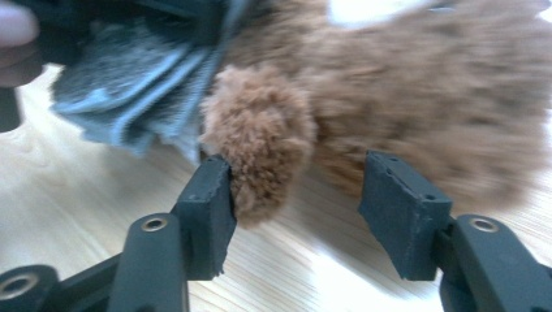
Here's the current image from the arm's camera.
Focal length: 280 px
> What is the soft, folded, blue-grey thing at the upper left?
It looks like a piece of cloth, perhaps a towel.
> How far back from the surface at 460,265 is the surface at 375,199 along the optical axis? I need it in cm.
2.7cm
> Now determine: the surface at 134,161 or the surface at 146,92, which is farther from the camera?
the surface at 134,161
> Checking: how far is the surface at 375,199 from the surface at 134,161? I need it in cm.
21.7cm
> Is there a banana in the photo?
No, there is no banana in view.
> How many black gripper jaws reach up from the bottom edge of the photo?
Two black gripper jaws reach up from the bottom edge.
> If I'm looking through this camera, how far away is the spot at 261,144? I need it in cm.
9.1cm
